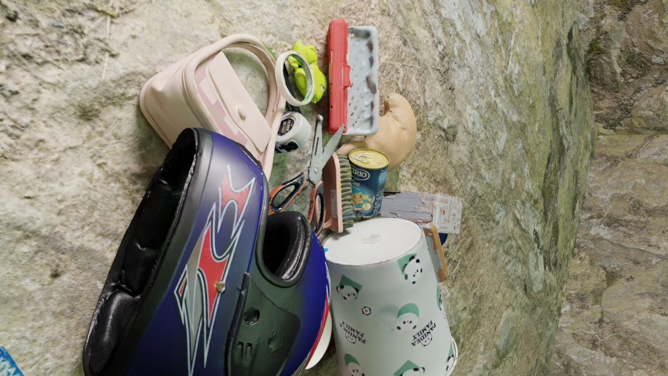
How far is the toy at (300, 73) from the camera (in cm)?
81.8
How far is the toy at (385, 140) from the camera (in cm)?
97.3
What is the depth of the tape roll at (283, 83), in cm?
75.7
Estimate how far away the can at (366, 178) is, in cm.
90.5
